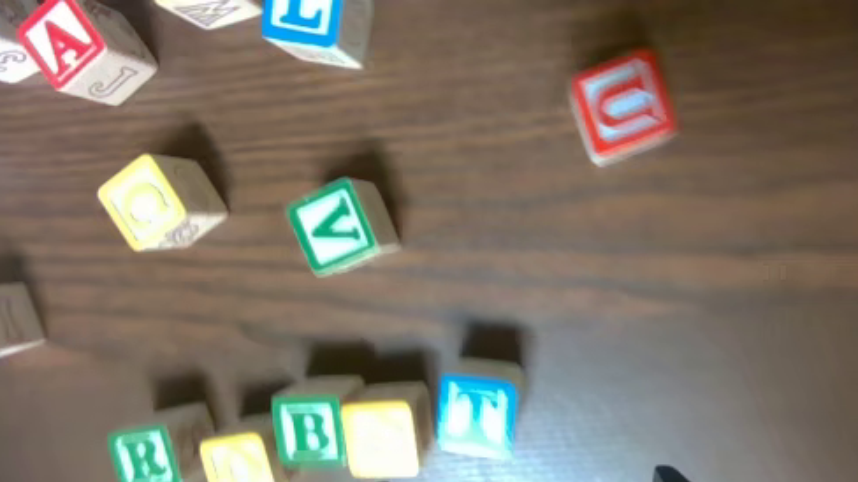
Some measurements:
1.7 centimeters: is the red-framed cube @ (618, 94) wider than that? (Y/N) Y
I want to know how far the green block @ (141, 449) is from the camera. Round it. It's about 25 centimeters away.
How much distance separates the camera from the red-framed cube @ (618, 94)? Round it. 20 centimeters from the camera.
